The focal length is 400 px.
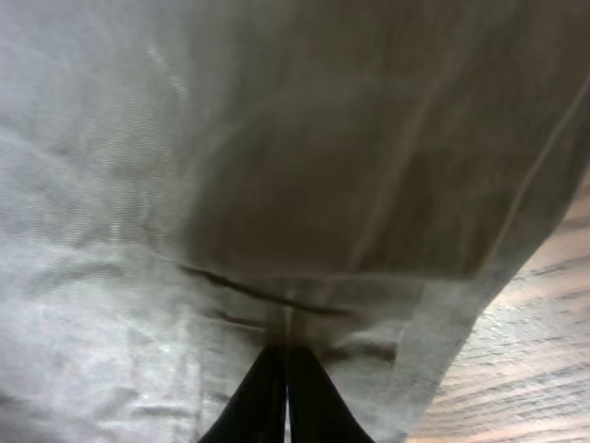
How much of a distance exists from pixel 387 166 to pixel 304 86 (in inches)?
0.88

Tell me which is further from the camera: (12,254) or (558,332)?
(12,254)

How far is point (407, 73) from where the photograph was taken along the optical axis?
71 millimetres

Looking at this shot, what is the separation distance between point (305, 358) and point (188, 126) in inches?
2.16

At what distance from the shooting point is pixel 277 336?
102 millimetres

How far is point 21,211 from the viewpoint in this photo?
109 millimetres

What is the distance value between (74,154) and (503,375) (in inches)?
4.67

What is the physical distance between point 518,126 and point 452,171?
13mm

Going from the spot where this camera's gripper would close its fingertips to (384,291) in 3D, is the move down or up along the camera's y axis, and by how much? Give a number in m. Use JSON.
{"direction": "up", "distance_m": 0.019}

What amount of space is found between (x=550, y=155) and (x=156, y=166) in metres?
0.080

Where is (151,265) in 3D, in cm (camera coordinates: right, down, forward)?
(-3.7, 1.1, 10.3)

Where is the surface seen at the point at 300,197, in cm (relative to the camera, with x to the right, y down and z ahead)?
(0.1, -0.5, 8.5)

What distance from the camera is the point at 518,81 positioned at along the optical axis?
69mm

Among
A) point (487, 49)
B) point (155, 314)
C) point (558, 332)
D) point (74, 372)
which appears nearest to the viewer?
point (487, 49)

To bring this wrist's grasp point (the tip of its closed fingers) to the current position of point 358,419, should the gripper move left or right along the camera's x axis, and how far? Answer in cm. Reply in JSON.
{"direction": "right", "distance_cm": 2.1}

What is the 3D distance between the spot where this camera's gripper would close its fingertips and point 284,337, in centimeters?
0.8

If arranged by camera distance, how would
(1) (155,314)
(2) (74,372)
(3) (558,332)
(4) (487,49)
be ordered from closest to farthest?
(4) (487,49) → (3) (558,332) → (1) (155,314) → (2) (74,372)

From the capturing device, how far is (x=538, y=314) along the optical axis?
8.9 centimetres

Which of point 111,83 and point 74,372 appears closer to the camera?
point 111,83

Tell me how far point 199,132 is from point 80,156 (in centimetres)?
3.4

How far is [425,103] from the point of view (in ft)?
0.238

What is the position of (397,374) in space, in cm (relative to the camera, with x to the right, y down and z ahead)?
(2.7, 4.0, 10.6)

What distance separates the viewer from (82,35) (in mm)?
80

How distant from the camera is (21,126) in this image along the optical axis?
95 millimetres

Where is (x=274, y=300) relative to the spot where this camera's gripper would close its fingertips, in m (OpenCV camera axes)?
(-0.002, -0.015, 0.002)

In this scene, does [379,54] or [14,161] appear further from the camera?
[14,161]

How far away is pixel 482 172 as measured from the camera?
0.076 m
